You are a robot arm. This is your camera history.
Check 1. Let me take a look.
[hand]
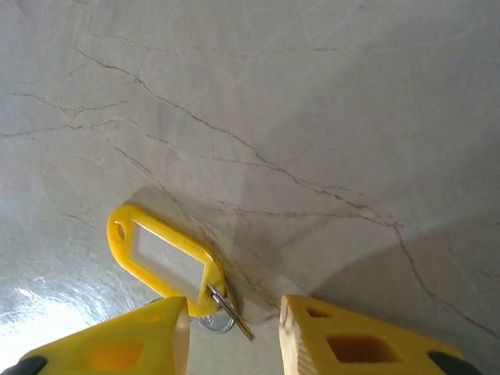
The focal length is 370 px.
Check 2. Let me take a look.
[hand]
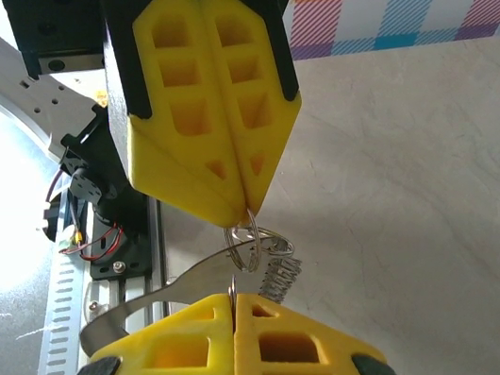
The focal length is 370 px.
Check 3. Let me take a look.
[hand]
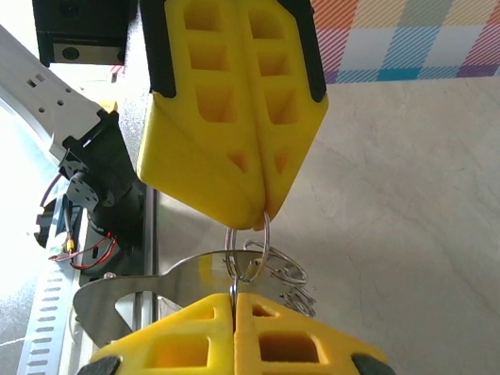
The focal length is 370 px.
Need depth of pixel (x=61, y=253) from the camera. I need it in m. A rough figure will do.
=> Approximately 0.43 m
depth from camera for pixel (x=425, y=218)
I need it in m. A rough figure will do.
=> Approximately 0.50 m
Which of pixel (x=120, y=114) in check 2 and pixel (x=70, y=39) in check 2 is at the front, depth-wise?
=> Pixel (x=120, y=114) in check 2
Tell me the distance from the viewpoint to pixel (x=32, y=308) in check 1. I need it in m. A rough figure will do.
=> Approximately 0.17 m
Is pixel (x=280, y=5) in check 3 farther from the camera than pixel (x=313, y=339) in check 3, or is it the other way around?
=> Pixel (x=280, y=5) in check 3
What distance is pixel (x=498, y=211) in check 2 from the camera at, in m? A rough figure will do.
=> Approximately 0.49 m
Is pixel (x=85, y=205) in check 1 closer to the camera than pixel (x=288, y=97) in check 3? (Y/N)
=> N
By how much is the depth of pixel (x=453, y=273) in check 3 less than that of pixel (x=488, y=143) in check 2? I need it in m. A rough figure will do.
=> 0.10 m
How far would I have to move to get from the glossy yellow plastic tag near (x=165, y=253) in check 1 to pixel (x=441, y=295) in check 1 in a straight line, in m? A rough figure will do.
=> Approximately 0.07 m
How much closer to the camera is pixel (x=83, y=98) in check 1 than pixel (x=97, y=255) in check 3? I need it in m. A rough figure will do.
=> 0.31 m
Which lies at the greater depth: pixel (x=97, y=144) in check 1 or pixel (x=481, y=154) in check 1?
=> Pixel (x=97, y=144) in check 1
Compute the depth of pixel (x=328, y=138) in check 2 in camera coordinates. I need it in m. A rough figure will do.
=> Approximately 0.55 m
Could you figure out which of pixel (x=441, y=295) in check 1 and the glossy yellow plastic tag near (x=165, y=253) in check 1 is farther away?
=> The glossy yellow plastic tag near (x=165, y=253) in check 1
